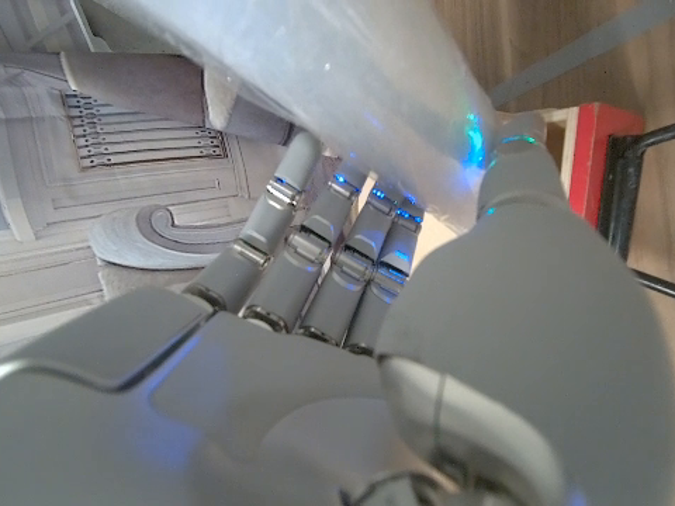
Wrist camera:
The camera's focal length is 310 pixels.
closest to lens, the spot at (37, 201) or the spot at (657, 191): spot at (657, 191)
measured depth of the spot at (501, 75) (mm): 298
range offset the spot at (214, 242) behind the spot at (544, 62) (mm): 252
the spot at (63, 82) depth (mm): 400
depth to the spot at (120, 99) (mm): 431
